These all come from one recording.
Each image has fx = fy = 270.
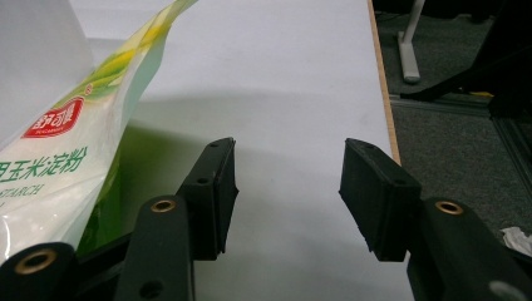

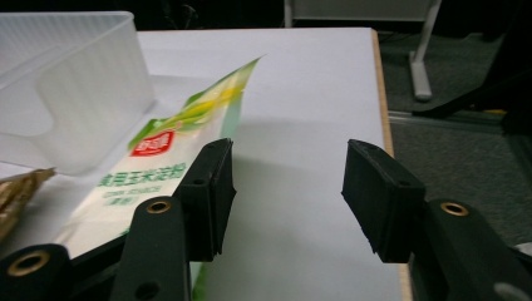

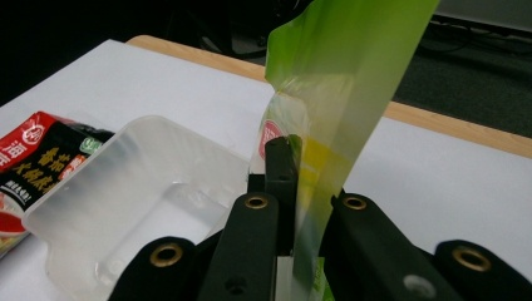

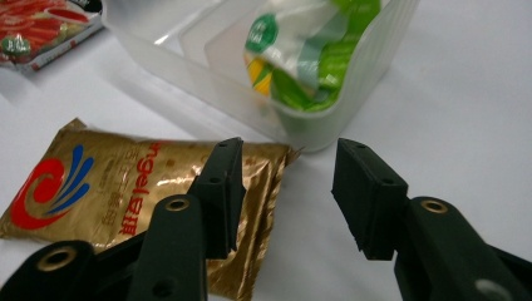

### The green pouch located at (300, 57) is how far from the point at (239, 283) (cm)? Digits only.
11.1

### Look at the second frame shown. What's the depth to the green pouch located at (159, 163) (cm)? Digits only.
17.5

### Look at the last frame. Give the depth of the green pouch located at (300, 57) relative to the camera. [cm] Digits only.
13.5

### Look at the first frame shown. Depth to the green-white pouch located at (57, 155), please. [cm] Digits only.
10.8

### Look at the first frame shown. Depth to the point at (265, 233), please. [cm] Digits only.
12.8

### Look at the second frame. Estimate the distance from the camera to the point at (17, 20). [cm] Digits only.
29.9

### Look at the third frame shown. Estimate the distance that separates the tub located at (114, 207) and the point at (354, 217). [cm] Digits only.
24.6

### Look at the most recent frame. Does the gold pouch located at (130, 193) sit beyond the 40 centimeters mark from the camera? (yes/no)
No

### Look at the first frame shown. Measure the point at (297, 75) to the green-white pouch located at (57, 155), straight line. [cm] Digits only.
16.5

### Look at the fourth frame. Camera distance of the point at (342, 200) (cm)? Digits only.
10.0

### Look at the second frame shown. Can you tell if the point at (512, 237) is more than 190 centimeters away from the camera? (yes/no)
No

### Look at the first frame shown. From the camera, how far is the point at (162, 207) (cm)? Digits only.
6.9

